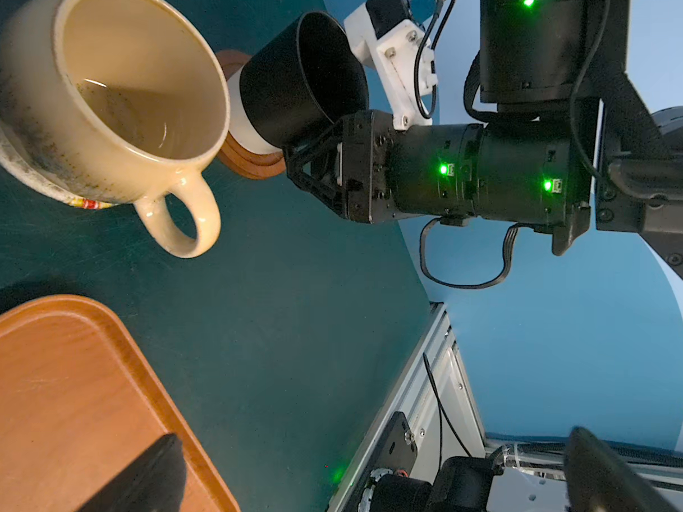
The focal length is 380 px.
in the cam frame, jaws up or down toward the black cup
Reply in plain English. To face the black cup head-on, the arm should shift in its camera frame up.
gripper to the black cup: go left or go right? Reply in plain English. The side of the gripper that the black cup is on is the left.
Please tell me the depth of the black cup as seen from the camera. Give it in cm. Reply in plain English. In camera coordinates, the black cup has a depth of 27 cm.
